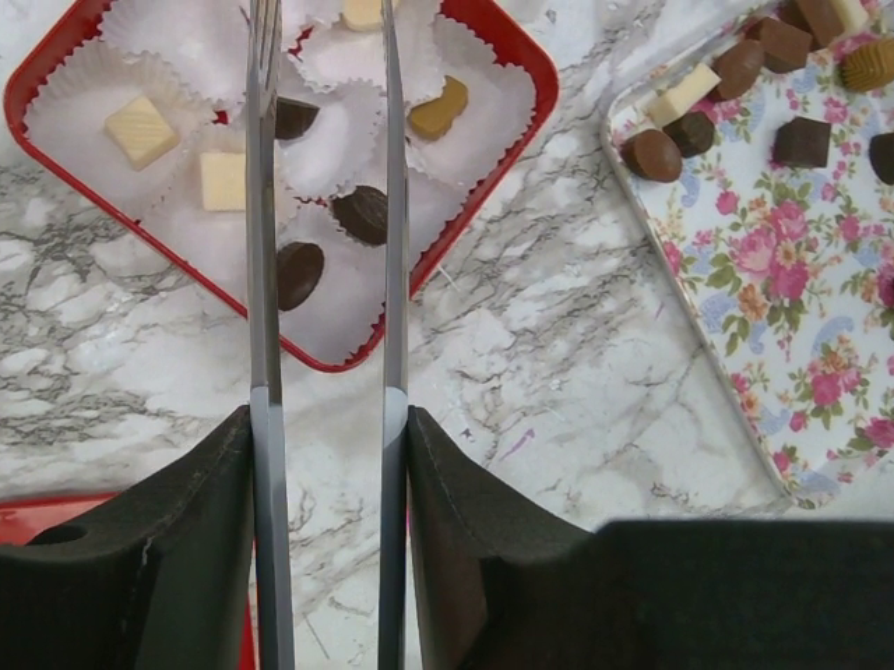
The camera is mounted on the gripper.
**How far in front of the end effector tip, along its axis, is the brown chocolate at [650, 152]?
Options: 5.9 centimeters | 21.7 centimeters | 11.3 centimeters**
21.7 centimeters

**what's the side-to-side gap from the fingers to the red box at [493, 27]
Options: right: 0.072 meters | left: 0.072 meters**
right: 0.072 meters

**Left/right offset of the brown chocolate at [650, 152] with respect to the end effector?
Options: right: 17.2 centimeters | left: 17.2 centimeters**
right: 17.2 centimeters

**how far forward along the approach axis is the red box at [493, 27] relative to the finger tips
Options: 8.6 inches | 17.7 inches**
8.6 inches

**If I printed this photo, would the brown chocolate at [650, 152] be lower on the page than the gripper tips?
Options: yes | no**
no

